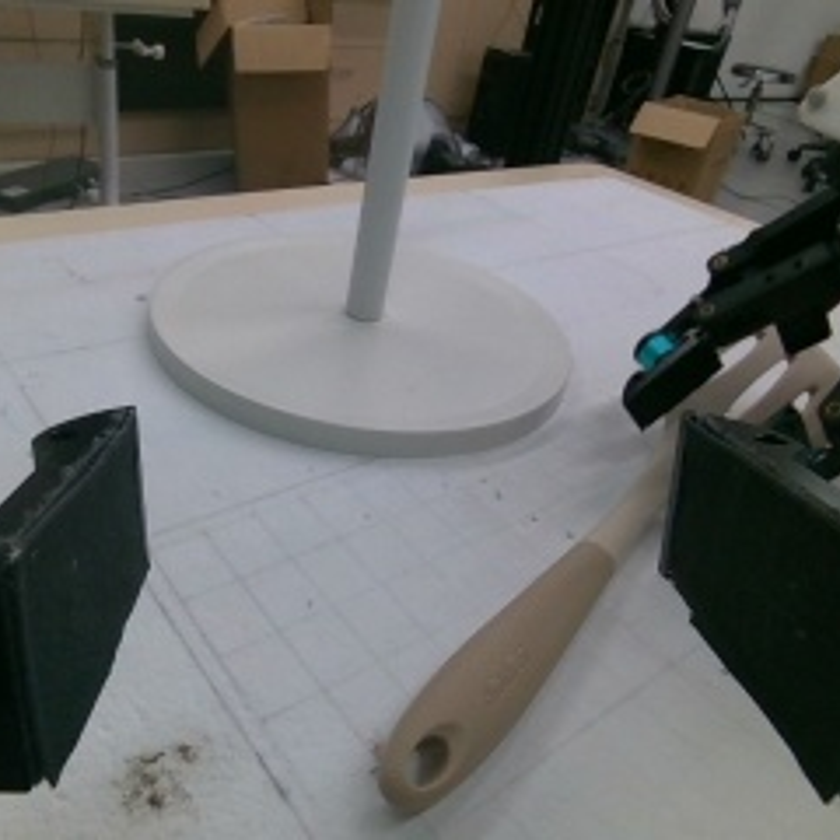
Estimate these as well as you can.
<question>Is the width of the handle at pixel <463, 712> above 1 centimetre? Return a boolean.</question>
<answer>True</answer>
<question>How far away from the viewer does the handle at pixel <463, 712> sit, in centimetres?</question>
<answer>It's about 19.2 centimetres away.</answer>
